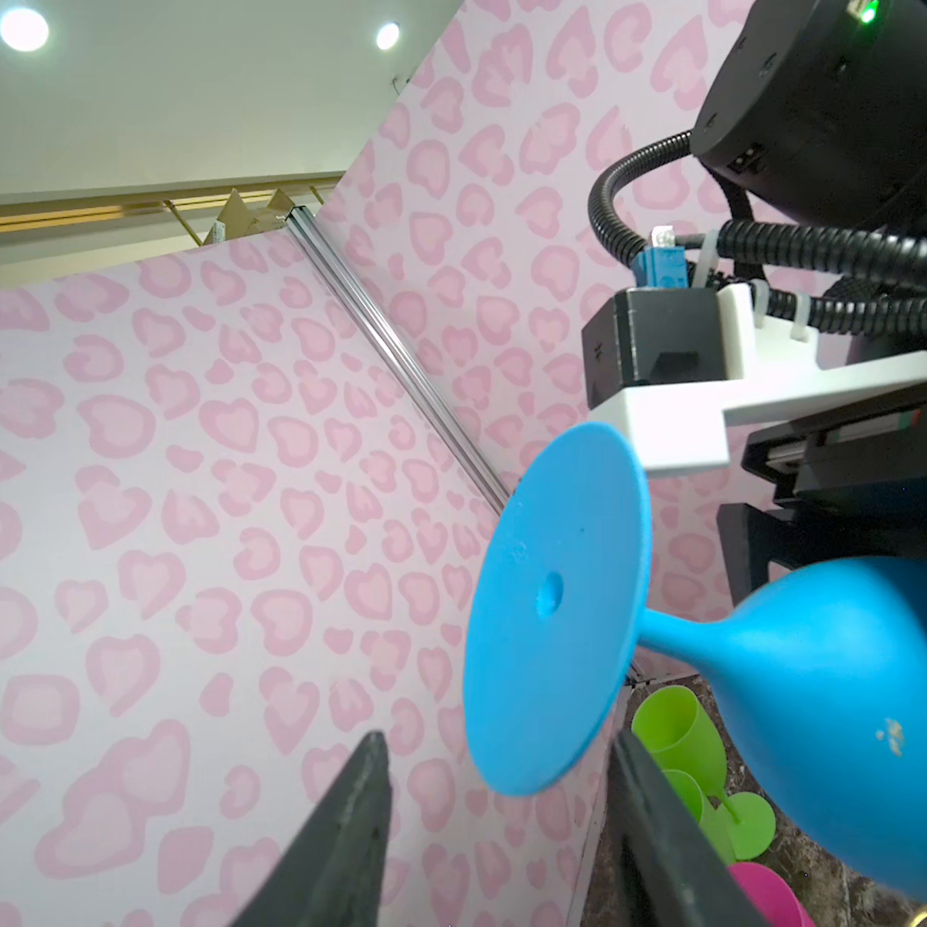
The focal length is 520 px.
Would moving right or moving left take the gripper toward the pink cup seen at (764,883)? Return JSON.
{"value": "right"}
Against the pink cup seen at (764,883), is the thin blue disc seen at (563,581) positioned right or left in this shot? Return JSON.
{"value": "left"}
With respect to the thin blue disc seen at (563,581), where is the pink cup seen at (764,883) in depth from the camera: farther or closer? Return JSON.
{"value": "farther"}
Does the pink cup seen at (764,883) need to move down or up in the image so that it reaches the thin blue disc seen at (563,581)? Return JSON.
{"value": "up"}
